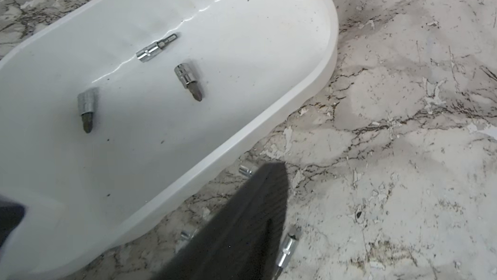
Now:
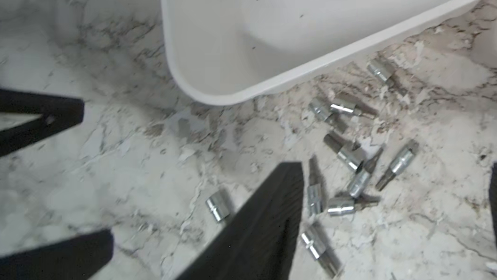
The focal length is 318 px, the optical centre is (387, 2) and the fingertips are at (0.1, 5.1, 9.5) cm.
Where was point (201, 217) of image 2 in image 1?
out of view
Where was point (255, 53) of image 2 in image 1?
[110, 200]
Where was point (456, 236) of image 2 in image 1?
out of view
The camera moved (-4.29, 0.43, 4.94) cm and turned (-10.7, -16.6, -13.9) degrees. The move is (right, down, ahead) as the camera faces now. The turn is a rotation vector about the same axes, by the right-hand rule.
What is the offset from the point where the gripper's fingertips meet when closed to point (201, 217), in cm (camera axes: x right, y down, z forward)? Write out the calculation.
Match in image 1: out of view, so can't triangulate
Estimated depth ~ 23.8 cm
Right of the camera ~ -14.1 cm
Down from the camera ~ 15.1 cm
From the fingertips = (right, down, depth) - fingertips = (-14.1, 15.1, 23.8) - (0.1, 5.1, 9.5) = (-14.2, 10.0, 14.3) cm
If I closed now, would that point be between the fingertips? no
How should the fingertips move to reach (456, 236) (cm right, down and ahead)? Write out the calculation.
Match in image 1: out of view, so can't triangulate
Estimated depth ~ 20.5 cm
Right of the camera ~ 4.5 cm
Down from the camera ~ 14.1 cm
From the fingertips = (right, down, depth) - fingertips = (4.5, 14.1, 20.5) - (0.1, 5.1, 9.5) = (4.4, 9.0, 11.0) cm
If I closed now, would that point be between the fingertips? no
